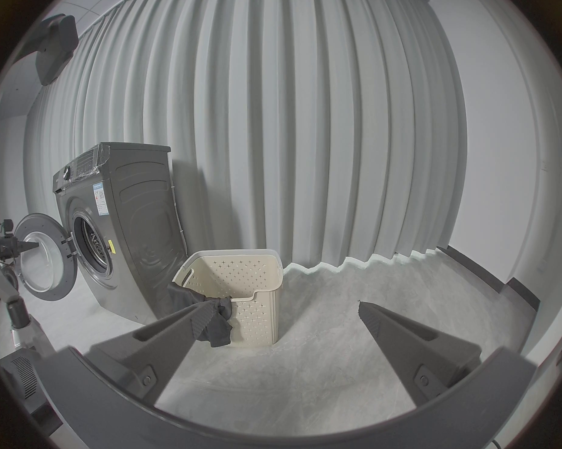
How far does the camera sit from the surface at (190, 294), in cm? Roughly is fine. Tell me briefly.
I'd say 42 centimeters.
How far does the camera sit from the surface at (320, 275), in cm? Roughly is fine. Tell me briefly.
I'd say 103 centimeters.
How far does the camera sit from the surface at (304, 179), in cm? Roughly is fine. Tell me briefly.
I'd say 90 centimeters.
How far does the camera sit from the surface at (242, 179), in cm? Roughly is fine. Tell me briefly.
I'd say 88 centimeters.
